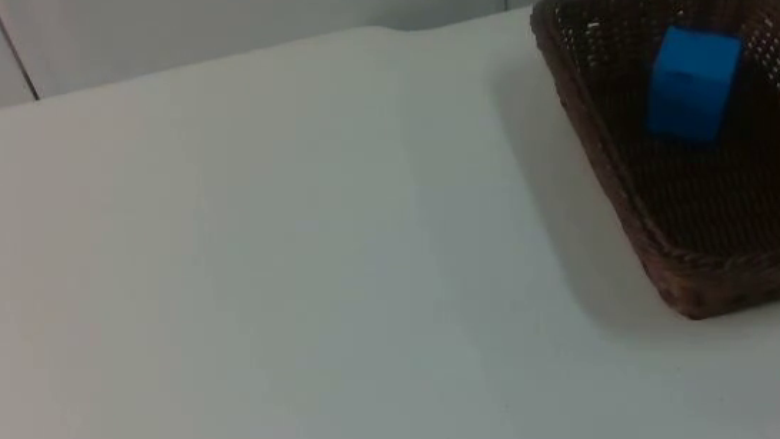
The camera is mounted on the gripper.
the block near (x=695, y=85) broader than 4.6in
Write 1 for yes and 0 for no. 0
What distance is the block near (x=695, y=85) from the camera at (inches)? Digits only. 22.2
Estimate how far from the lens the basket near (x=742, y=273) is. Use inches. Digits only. 17.9
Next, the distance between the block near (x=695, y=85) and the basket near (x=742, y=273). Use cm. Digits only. 16.8
